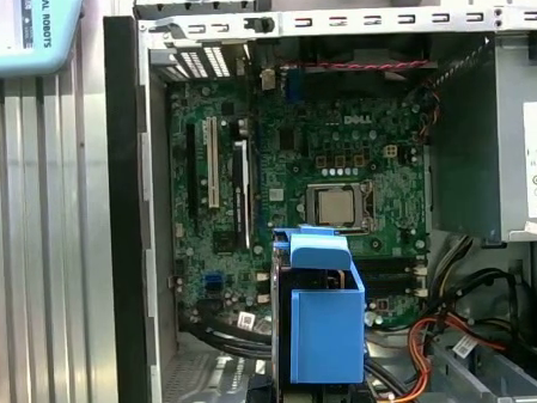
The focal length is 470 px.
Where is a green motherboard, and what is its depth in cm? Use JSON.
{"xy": [266, 160], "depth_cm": 45.6}
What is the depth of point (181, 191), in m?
0.455
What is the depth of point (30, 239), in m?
0.476
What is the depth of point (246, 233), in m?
0.387
